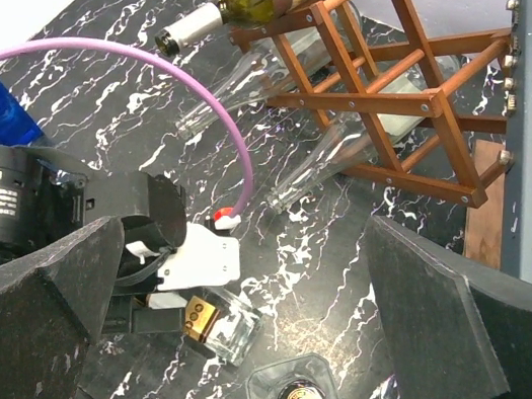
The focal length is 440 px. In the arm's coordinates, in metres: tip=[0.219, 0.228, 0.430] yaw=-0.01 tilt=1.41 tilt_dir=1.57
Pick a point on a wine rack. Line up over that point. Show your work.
Wine rack: pixel (428, 104)
Where the gripper would land: (271, 366)
Offset right in the picture ≈ 0.149 m
Offset up in the picture ≈ 0.182 m
Picture right, in the arm's axes = (cos(yaw), sin(yaw)) = (cos(-0.01), sin(-0.01)) = (1.000, -0.010)
Picture up, in the arm's axes = (-sin(yaw), cos(yaw)) = (0.010, 1.000)
Move = offset right * picture right + offset up * picture up = 0.149 * (1.000, -0.010) + 0.182 * (0.010, 1.000) = (0.151, 0.181) m
New position = tip + move = (0.219, 0.228) + (0.151, 0.181) = (0.370, 0.409) m
Distance to move = sqrt(0.151^2 + 0.181^2) = 0.236 m
Already lined up (within 0.02 m)? 0.236 >= 0.02, so no
